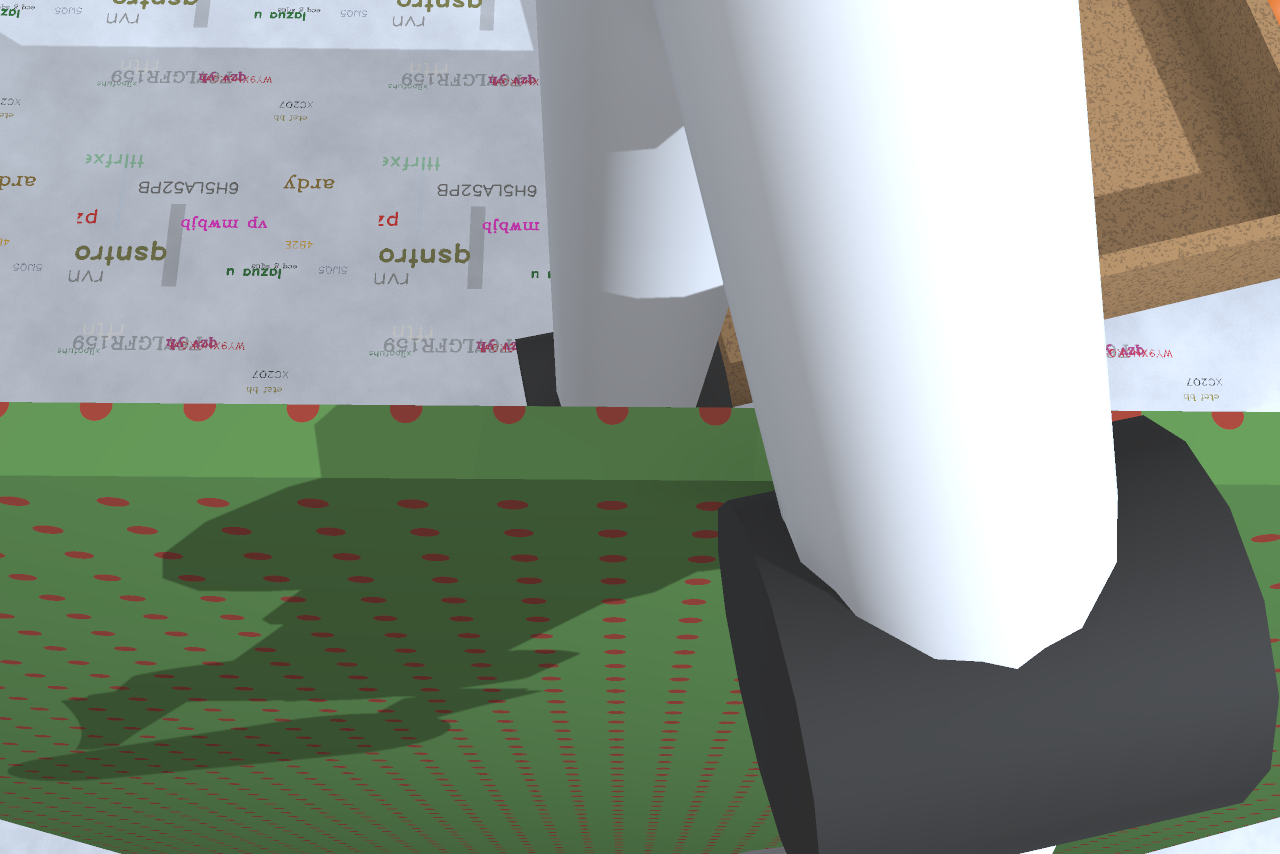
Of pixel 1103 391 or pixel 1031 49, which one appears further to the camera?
pixel 1103 391

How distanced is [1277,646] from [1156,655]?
302 millimetres

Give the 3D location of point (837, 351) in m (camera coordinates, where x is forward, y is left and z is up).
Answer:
(0.262, -0.034, 0.013)

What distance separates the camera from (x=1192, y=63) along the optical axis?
1044 millimetres

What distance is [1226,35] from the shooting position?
100.9 cm

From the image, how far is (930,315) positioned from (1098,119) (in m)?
0.838

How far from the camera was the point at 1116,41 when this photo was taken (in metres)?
1.050

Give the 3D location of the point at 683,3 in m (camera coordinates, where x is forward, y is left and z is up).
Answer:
(0.237, -0.007, 0.066)

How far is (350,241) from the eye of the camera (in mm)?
993

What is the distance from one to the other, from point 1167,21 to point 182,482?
870 millimetres

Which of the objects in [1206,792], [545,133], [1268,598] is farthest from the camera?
[1268,598]

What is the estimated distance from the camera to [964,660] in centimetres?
30.1

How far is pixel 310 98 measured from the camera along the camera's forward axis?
1.030 metres

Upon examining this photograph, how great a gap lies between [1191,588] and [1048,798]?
5.1 cm

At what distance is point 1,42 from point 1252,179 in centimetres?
84.7

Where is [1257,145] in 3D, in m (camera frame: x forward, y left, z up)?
(1.003, -0.405, 0.184)

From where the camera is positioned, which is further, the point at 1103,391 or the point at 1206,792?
the point at 1206,792

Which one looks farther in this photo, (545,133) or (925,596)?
(545,133)

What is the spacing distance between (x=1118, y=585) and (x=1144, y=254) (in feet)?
2.143

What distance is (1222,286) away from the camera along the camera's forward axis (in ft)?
3.209

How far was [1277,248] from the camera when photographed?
938mm

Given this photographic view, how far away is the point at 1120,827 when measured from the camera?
1.084ft

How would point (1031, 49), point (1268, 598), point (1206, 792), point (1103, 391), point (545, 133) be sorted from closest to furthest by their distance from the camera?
point (1031, 49)
point (1103, 391)
point (1206, 792)
point (545, 133)
point (1268, 598)
